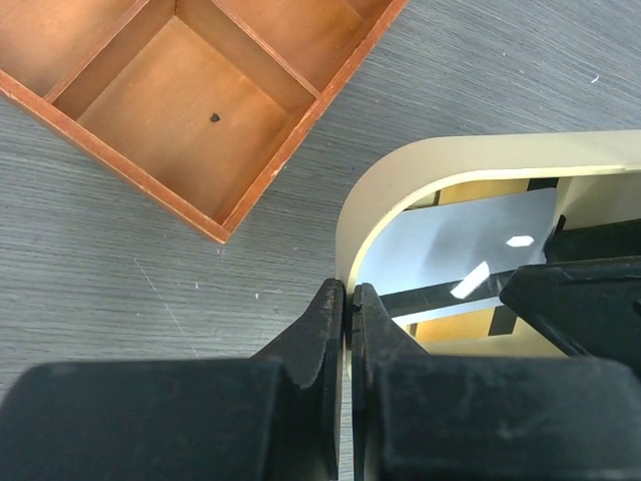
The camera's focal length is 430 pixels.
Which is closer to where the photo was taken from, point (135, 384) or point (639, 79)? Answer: point (135, 384)
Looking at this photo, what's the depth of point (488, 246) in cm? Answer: 16.7
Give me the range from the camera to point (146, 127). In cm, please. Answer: 23.3
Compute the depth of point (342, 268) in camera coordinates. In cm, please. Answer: 13.5
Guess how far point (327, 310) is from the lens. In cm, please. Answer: 11.6
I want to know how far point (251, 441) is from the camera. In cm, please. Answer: 3.2
